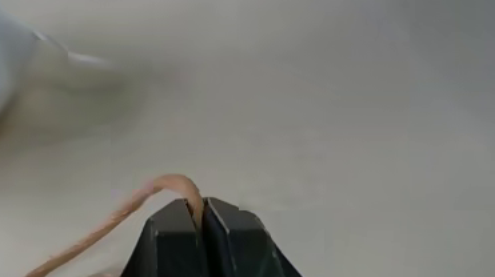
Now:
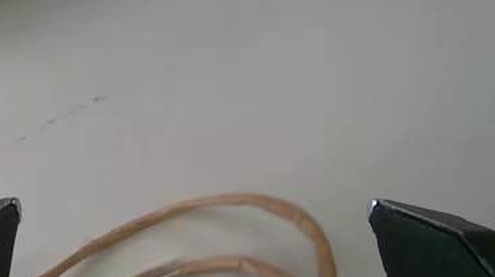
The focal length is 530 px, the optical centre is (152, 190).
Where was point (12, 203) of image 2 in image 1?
on the gripper
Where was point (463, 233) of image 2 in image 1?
on the gripper
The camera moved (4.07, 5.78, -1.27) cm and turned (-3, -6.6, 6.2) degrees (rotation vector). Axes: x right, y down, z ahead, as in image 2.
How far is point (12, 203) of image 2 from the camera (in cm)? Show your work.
Same point in image 1: it moves with the camera, so can't triangulate
Estimated depth ≈ 10.0 cm
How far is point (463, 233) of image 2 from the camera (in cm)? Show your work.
Same point in image 1: it moves with the camera, so can't triangulate
Estimated depth ≈ 7.6 cm
